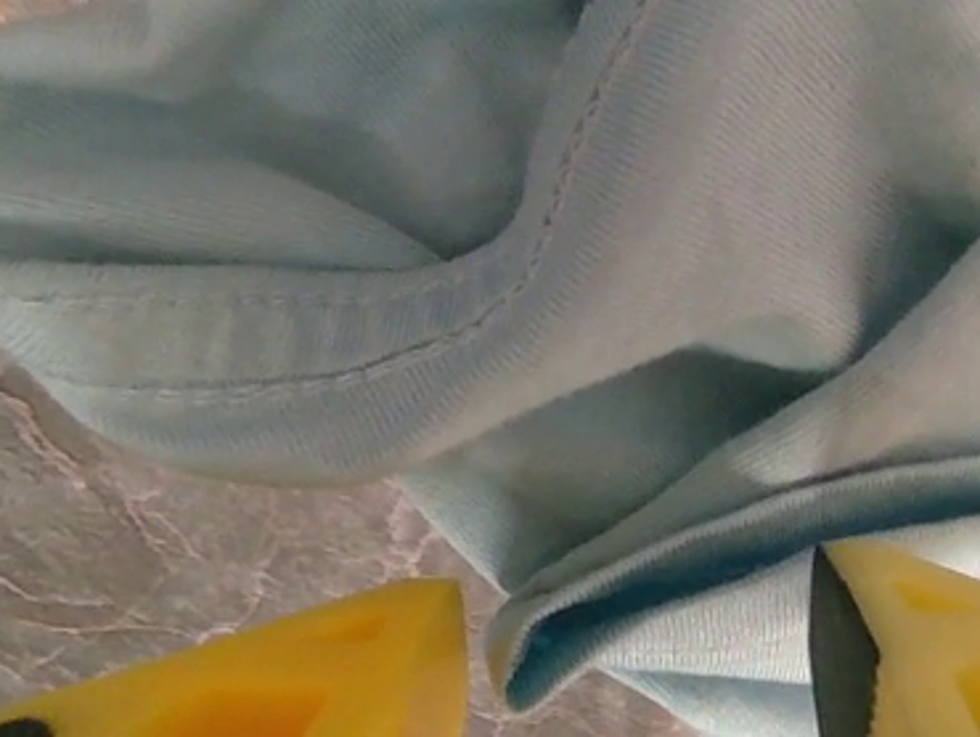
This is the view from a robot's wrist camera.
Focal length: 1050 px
Before approaching the cloth at (x=721, y=72), the arm must first move 1 centimeter right and 5 centimeters up.
